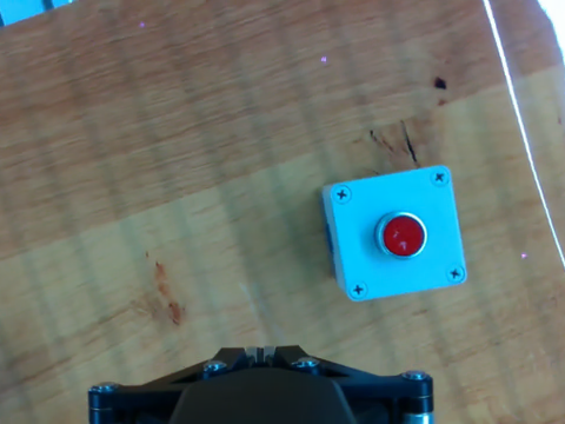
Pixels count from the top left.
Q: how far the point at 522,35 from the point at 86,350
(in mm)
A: about 410 millimetres
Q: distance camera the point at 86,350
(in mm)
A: about 408 millimetres
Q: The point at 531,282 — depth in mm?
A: about 420 millimetres
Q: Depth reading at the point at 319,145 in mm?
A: about 409 millimetres
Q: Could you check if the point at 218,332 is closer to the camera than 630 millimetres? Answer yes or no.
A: yes
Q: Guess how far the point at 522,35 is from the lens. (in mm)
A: about 411 millimetres
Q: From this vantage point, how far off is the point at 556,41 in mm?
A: about 412 millimetres
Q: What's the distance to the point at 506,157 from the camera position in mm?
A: about 415 millimetres
